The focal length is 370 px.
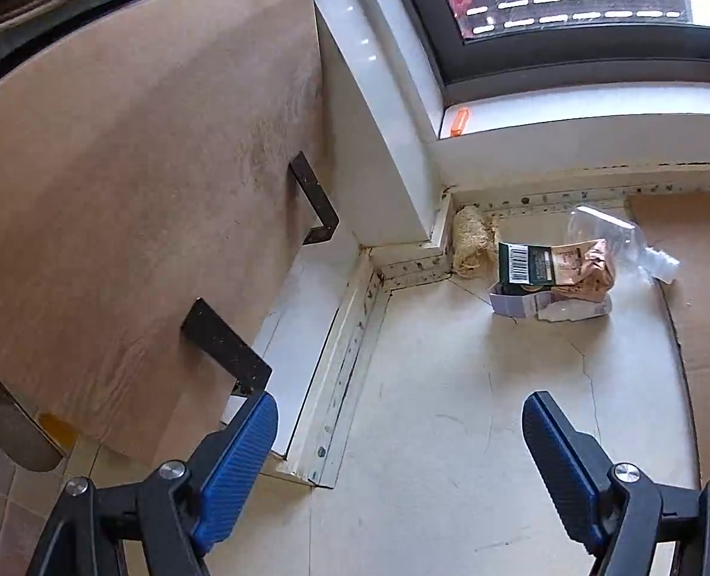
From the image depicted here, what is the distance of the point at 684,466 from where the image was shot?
170 millimetres

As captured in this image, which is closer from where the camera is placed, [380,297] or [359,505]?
[359,505]

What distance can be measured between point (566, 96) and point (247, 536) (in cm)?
63.0

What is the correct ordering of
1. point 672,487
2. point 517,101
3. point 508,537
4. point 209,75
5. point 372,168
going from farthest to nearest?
point 517,101 → point 372,168 → point 508,537 → point 209,75 → point 672,487

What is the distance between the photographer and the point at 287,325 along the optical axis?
328 mm

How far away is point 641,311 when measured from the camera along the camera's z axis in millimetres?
271

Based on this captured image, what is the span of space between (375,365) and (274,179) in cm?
21.9

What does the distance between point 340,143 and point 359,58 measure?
86 millimetres

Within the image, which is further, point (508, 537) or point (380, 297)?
point (380, 297)

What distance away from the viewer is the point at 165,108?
134mm

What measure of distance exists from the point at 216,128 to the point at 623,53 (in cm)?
53.3

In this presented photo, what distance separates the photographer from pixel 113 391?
13.2 centimetres

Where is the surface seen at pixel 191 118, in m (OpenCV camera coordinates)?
(-0.080, -0.080, 0.152)

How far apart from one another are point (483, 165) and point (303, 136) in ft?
0.82

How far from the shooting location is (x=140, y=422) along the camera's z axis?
0.15 metres

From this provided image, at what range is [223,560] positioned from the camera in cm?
29.5

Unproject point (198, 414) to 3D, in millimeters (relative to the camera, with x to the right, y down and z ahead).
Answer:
(-94, 73, 197)

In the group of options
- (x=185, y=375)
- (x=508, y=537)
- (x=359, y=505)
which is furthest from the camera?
(x=359, y=505)

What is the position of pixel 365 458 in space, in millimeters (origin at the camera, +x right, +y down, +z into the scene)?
(7, 155, 314)

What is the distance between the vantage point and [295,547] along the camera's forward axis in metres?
0.28

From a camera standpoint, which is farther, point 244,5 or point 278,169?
point 278,169

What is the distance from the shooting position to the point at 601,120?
32.0 cm

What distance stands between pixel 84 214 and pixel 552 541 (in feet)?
1.08
